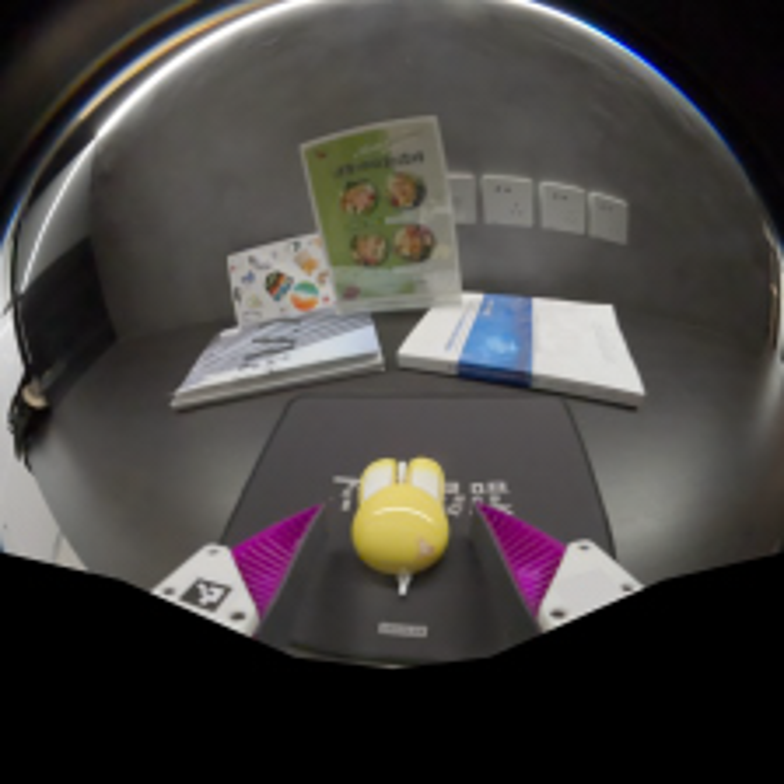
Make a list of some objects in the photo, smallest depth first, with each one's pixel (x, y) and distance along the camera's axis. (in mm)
yellow computer mouse: [400, 530], 150 mm
black mouse pad: [526, 460], 236 mm
white and blue book: [579, 348], 332 mm
white wall socket: [607, 215], 377 mm
green menu board: [379, 194], 384 mm
white wall socket: [561, 204], 393 mm
white and blue book: [239, 362], 411 mm
white wall socket: [463, 187], 414 mm
white wall socket: [505, 201], 415 mm
white patterned card: [292, 278], 522 mm

